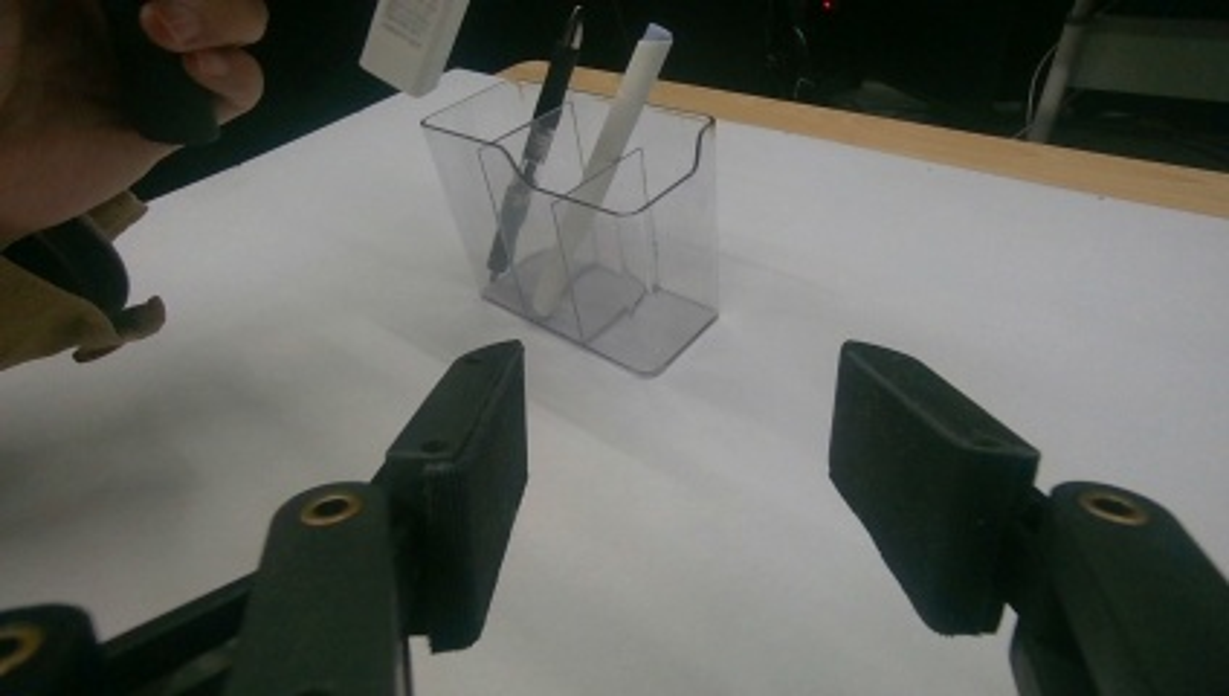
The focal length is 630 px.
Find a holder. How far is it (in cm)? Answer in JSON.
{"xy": [589, 253], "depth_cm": 26.0}
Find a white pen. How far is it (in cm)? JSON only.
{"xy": [642, 71], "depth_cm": 26.1}
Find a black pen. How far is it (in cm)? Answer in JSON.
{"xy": [549, 108], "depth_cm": 30.1}
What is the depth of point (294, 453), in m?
0.283
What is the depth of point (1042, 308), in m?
0.296
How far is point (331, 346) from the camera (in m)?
0.341
